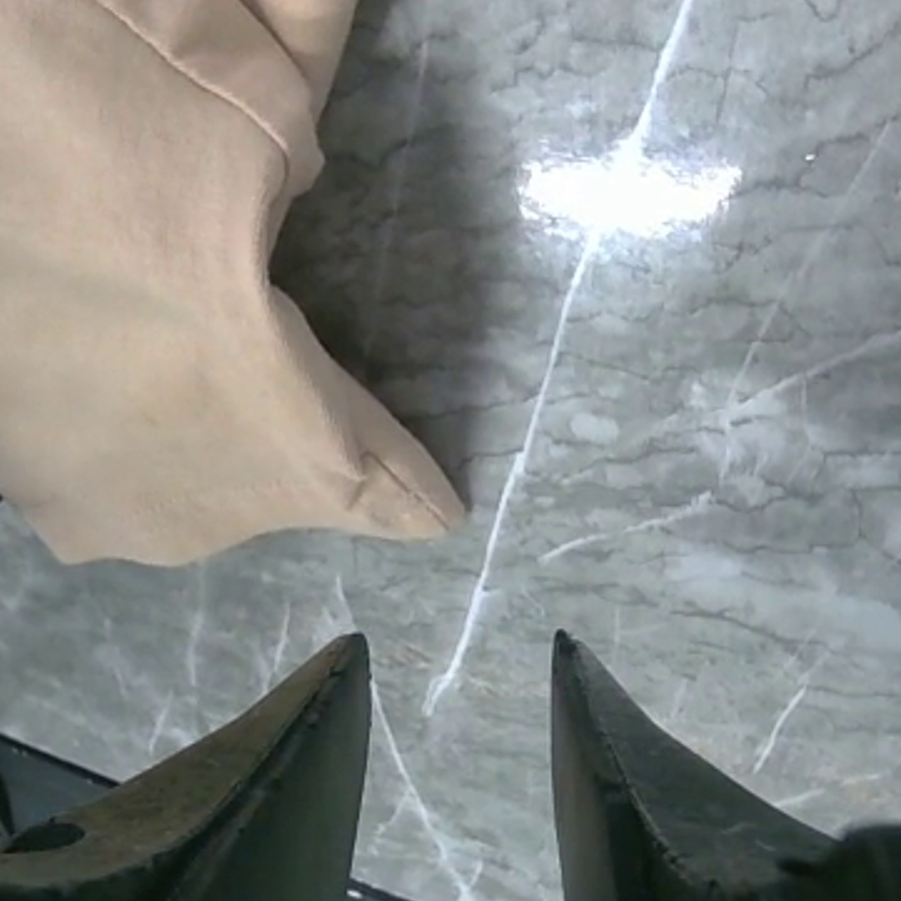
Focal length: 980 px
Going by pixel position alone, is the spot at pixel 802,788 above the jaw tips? no
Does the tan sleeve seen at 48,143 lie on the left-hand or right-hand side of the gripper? left
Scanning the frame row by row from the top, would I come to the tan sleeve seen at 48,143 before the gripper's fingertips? yes
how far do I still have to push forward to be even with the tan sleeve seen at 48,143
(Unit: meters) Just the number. 0.073
